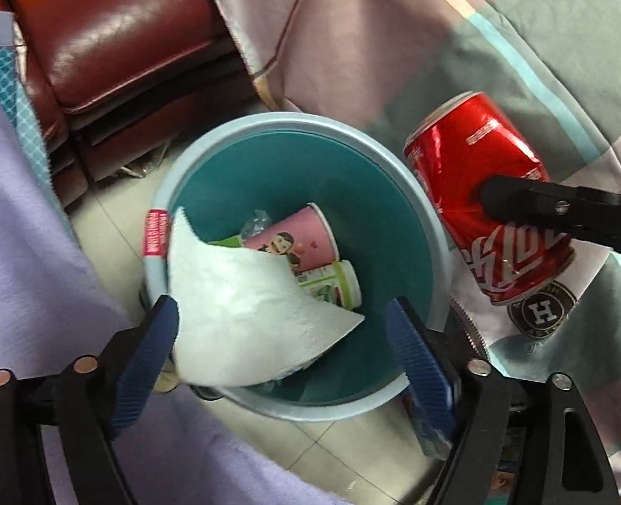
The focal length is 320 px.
<question>How far is the surface at (292,444) from me, looking through this camera?
(A) 12.1 cm (B) 121.2 cm (C) 56.2 cm (D) 26.1 cm</question>
<answer>C</answer>
<question>Find the depth of the surface at (322,258).
(A) 32.1 cm (B) 18.9 cm</question>
<answer>A</answer>
<question>which of the surface at (426,12) and the surface at (123,239) does the camera see from farther away
(A) the surface at (426,12) (B) the surface at (123,239)</question>
<answer>B</answer>
<question>Compute the depth of the surface at (184,55) in camera coordinates.
(A) 69.4 cm (B) 34.6 cm</question>
<answer>B</answer>
<question>Work out how far the surface at (181,179) is from the camera's viewpoint.
(A) 35.9 cm (B) 20.1 cm (C) 64.2 cm</question>
<answer>B</answer>
<question>What is the depth value of the surface at (22,162)?
(A) 6.5 cm (B) 3.1 cm (C) 28.7 cm (D) 13.7 cm</question>
<answer>D</answer>
